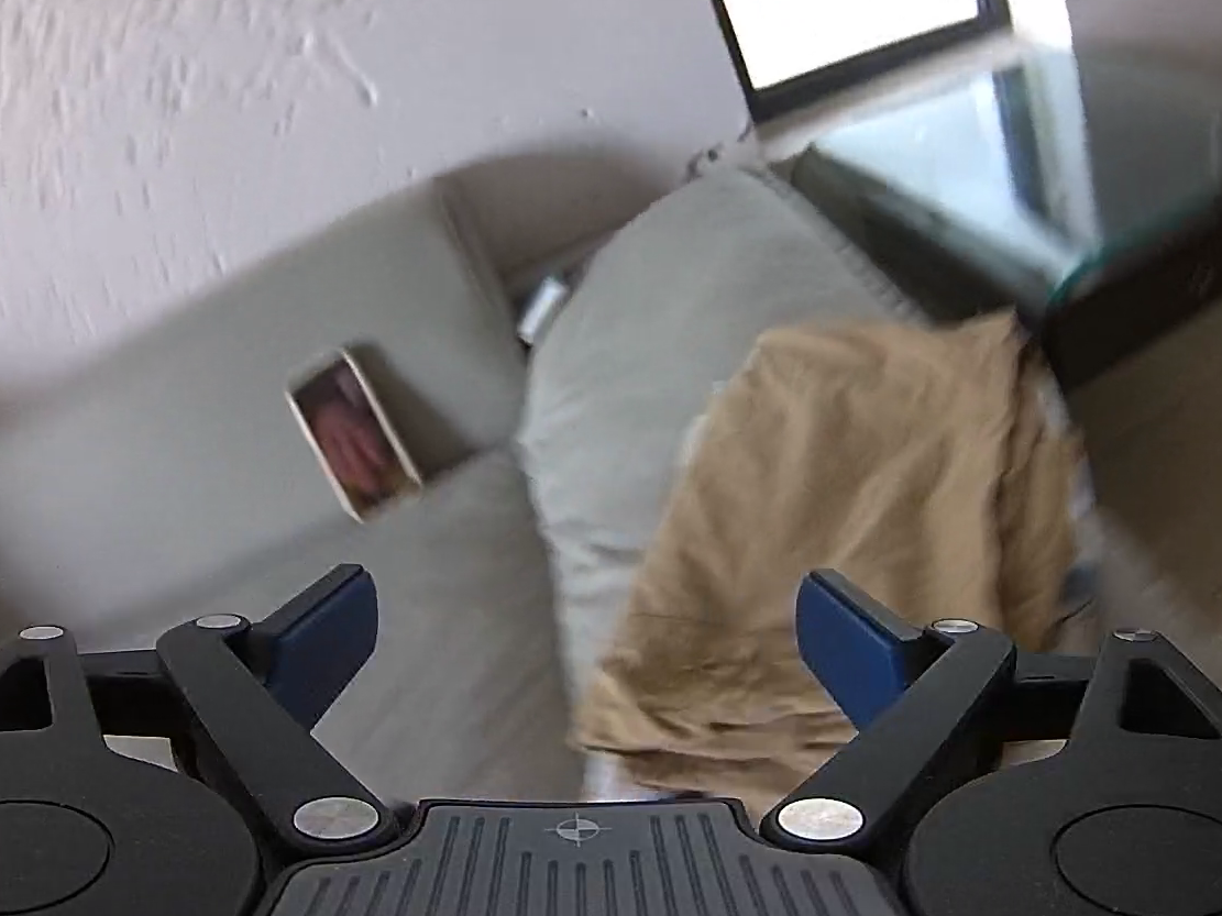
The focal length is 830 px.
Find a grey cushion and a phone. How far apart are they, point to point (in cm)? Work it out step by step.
Grey cushion: at (169, 463), depth ≈ 82.7 cm
Phone: at (347, 423), depth ≈ 81.7 cm
Gap in the image plane ≈ 22.0 cm
Depth gap = 82.7 - 81.7 = 1.0 cm
Distance = sqrt(gap in the image plane^2 + depth gap^2) = sqrt(22.0^2 + 1.0^2) = 22.0 cm
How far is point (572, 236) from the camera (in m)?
0.921
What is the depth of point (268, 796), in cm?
6.1
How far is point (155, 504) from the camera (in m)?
0.838
